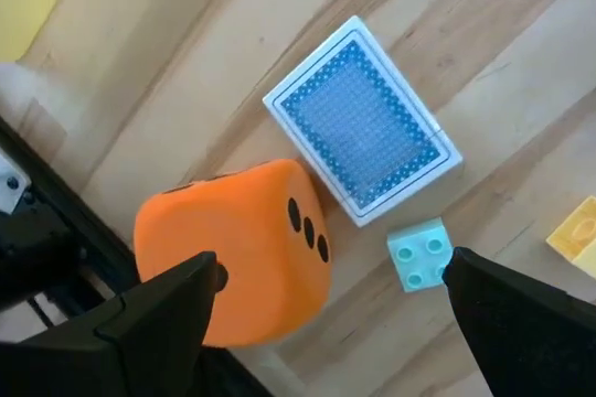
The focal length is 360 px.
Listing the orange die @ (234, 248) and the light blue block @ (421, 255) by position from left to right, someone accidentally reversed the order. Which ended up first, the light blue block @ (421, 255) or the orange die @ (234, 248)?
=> The light blue block.
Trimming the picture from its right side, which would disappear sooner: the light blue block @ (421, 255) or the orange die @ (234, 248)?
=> The light blue block.
